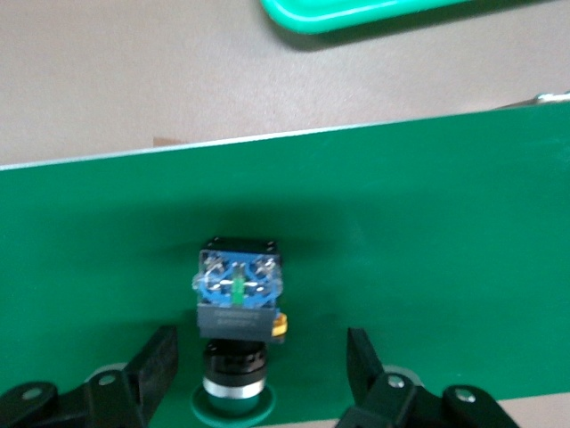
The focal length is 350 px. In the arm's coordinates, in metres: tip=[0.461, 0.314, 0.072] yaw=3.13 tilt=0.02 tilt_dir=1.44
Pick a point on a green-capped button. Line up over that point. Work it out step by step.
Green-capped button: pixel (238, 334)
Where the gripper would land: (264, 341)
Gap right in the image ~ -0.010 m
Gap up in the image ~ 0.014 m
Image right, in the arm's axes = (cos(yaw), sin(yaw)) = (cos(3.13), sin(3.13)) = (-1.000, 0.012)
Image up, in the arm's axes = (-sin(yaw), cos(yaw)) = (-0.012, -1.000)
Move = gap right * image right + gap up * image up = -0.010 * (-1.000, 0.012) + 0.014 * (-0.012, -1.000) = (0.010, -0.014) m
New position = tip + move = (0.461, 0.314) + (0.010, -0.014) = (0.471, 0.300) m
Distance to move = sqrt(0.010**2 + (-0.014)**2) = 0.017 m
Lined up before moving (within 0.02 m)? 0.017 < 0.02, so yes
